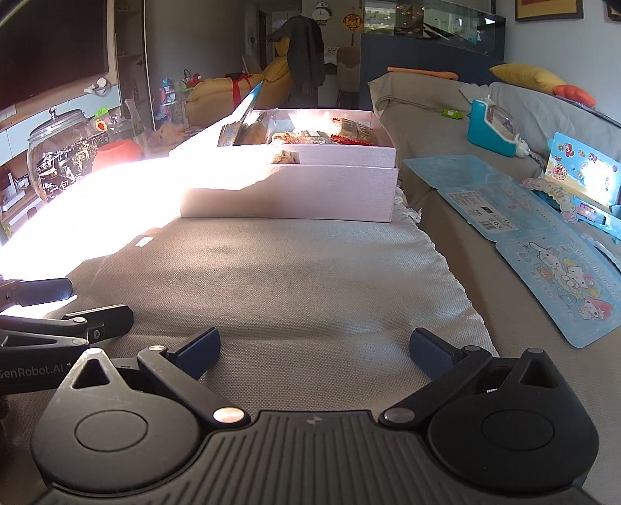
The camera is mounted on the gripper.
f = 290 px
1. Next, the distance between point (226, 92) and point (557, 219). Measure in cm. Roughly is fine. Return JSON.
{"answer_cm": 176}
2. Which is closer to where the photo was taken from, point (492, 82) or point (557, 219)? Return JSON.
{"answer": "point (557, 219)"}
3. Which is nearest the camera out of point (226, 92) and point (358, 386)? Return JSON.
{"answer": "point (358, 386)"}
4. I'd like to know which is nearer the camera: point (273, 241) or point (388, 82). Return JSON.
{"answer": "point (273, 241)"}
5. Give me the depth of point (352, 129). Measure in cm. Roughly is fine. Return JSON.
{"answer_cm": 31}
6. So how far is point (352, 129) from point (273, 241) (cm)? Roughly is fine. Return JSON.
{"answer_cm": 18}
7. Taking depth into account, what's the distance between point (388, 82) and point (492, 82) (cm)? Roughly is fine. Return JSON.
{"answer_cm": 68}
